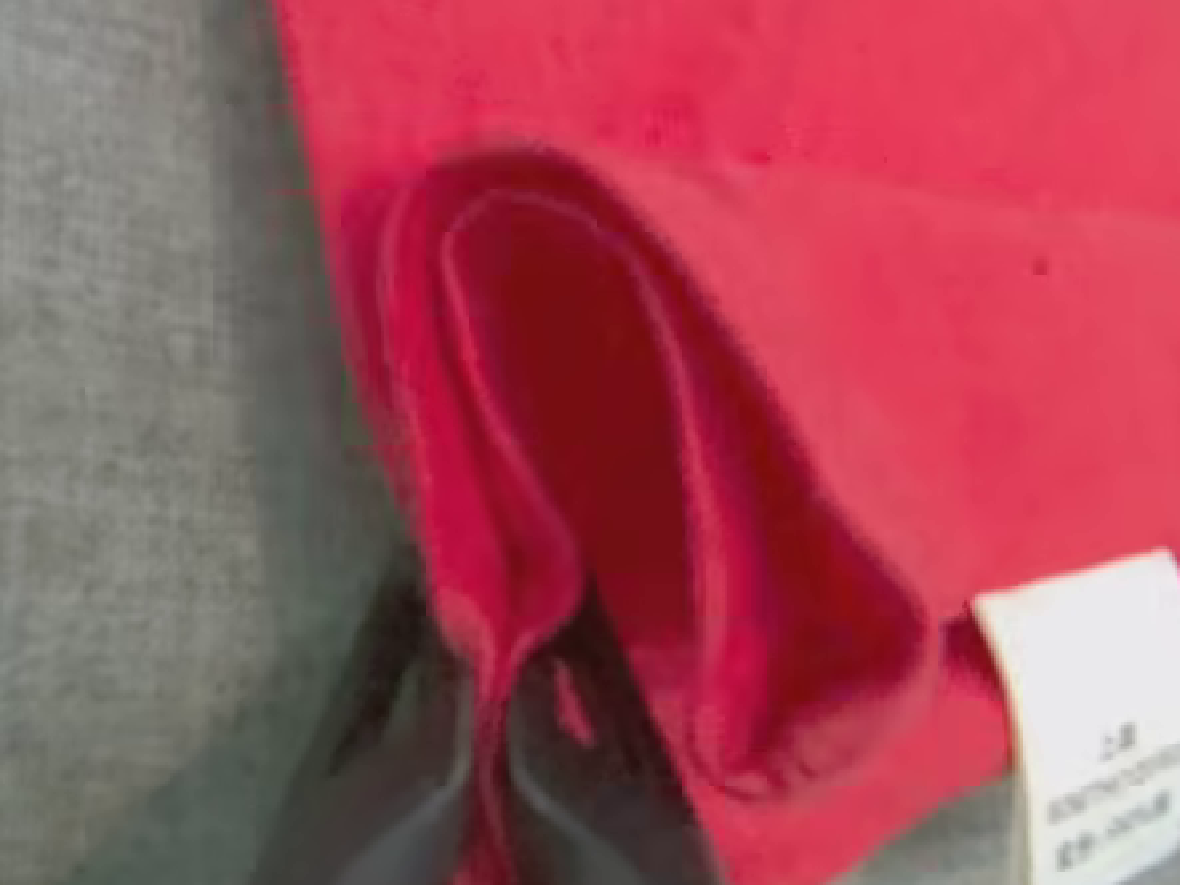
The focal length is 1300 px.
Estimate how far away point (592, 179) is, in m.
0.096
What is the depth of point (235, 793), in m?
0.097
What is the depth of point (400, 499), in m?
0.102
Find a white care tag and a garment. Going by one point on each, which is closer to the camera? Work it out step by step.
White care tag: at (1096, 627), depth ≈ 12.8 cm
Garment: at (1013, 9), depth ≈ 15.5 cm
Comparison: 12.8 < 15.5
Closer: white care tag
